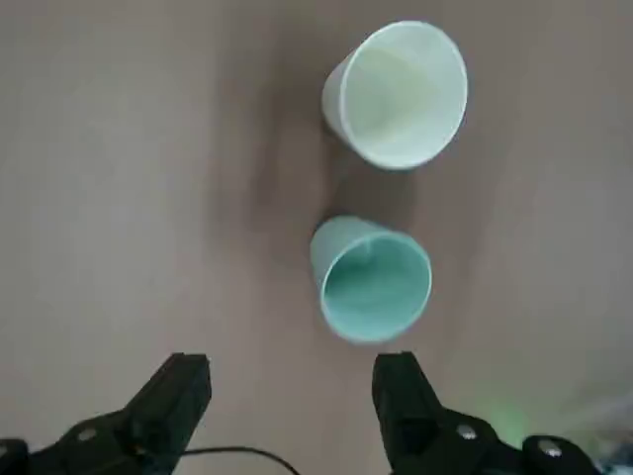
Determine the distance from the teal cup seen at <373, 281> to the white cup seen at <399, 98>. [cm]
14.0
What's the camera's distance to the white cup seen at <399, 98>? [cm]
28.4
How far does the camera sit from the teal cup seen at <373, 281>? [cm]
30.2
